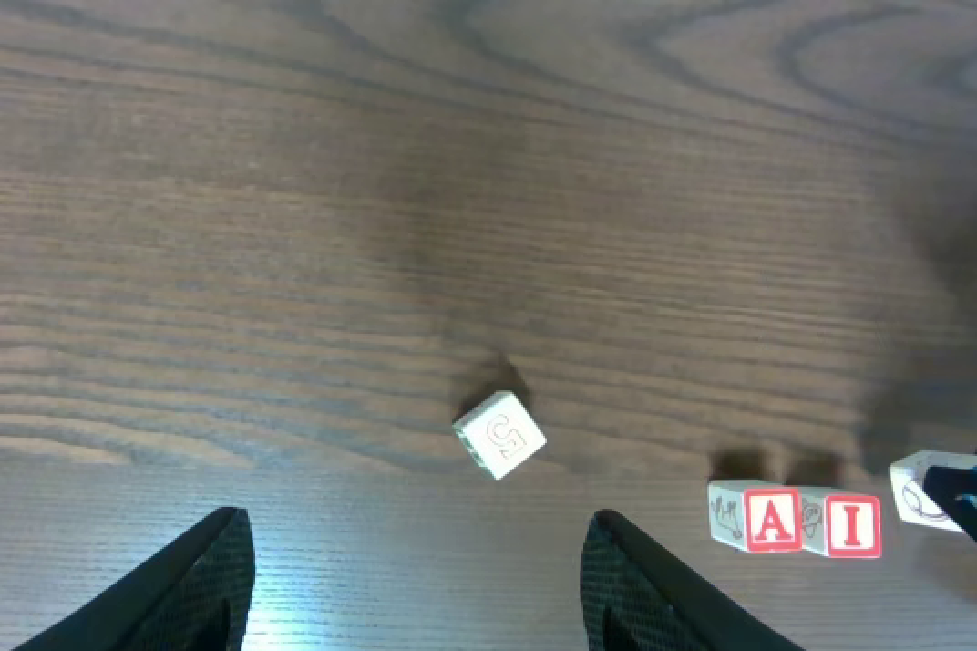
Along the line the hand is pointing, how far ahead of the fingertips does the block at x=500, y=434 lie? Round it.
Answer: About 6 inches
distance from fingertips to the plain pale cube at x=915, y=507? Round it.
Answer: About 13 inches
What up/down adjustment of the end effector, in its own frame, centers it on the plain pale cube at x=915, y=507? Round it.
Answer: 6 inches down
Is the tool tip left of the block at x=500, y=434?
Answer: Yes
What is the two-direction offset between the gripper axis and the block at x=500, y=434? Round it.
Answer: 2 inches right; 4 inches down
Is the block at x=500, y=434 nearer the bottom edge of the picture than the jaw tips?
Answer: No
